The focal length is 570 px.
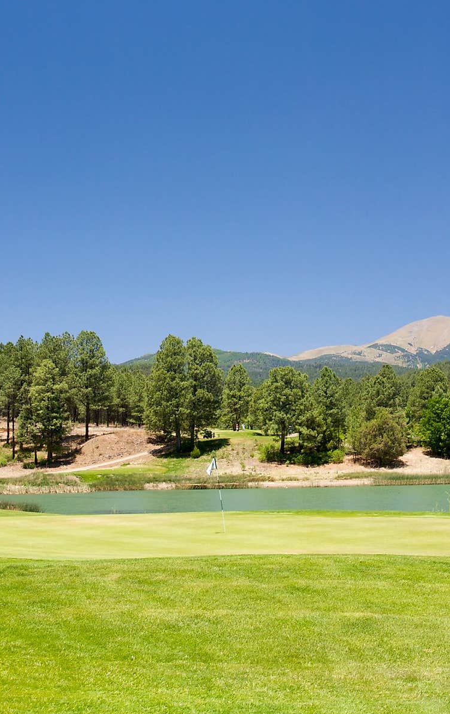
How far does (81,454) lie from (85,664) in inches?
2594

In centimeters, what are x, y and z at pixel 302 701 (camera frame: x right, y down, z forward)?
(93, 416, 695)

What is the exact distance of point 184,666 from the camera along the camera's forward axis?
25.9ft

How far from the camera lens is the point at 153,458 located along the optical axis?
69364mm

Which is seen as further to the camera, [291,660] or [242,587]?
[242,587]

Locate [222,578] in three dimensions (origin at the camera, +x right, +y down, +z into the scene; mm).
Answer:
(-57, 4695, 12168)

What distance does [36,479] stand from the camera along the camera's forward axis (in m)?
54.9

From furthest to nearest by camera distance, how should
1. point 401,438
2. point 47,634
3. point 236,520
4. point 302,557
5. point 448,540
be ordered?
point 401,438 → point 236,520 → point 448,540 → point 302,557 → point 47,634

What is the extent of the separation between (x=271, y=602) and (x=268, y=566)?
7.97ft

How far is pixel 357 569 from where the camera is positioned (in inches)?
505

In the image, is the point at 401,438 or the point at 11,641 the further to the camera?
the point at 401,438

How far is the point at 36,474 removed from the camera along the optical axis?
190 feet

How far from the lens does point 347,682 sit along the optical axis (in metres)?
7.53

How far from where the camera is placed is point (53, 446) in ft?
231

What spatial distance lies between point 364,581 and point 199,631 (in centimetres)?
427

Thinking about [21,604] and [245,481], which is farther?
[245,481]

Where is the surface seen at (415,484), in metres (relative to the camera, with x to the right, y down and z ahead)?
(16.58, 11.18, 49.95)

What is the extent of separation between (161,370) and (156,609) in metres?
62.1

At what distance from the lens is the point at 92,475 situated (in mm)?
57015

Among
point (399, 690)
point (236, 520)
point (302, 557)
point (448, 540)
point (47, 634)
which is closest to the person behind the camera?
point (399, 690)

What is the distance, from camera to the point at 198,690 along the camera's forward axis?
709 centimetres

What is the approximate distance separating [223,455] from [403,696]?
206 feet

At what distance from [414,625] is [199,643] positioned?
144 inches
